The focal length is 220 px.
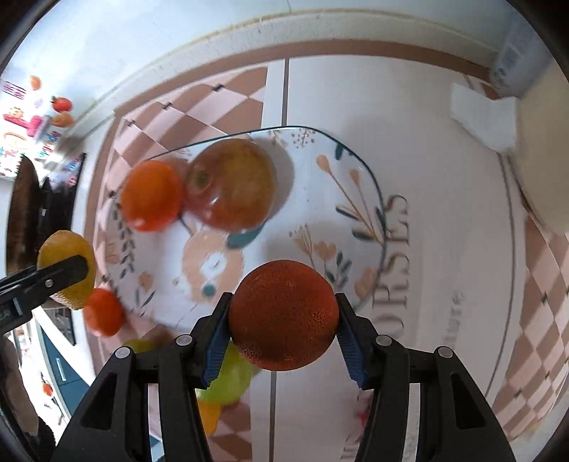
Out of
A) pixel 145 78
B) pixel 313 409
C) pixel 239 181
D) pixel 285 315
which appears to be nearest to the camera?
pixel 285 315

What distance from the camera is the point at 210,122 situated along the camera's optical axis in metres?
0.203

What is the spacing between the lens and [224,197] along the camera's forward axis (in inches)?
4.77

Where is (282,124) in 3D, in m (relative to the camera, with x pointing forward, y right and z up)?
(0.182, 0.000, 0.108)

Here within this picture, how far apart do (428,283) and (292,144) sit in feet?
0.492

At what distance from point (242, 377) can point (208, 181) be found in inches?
5.28

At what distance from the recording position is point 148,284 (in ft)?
0.630

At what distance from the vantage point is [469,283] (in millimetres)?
131

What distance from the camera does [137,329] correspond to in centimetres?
20.6

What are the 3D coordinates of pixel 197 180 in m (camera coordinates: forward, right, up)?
(0.123, -0.052, 0.037)

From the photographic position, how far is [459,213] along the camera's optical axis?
138 millimetres

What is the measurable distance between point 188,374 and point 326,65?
276 mm

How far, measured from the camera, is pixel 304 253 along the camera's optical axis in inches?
6.26

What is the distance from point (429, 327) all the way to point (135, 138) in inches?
16.03

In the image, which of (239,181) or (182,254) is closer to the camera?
(239,181)

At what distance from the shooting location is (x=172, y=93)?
230 mm

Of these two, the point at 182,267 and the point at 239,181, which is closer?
the point at 239,181
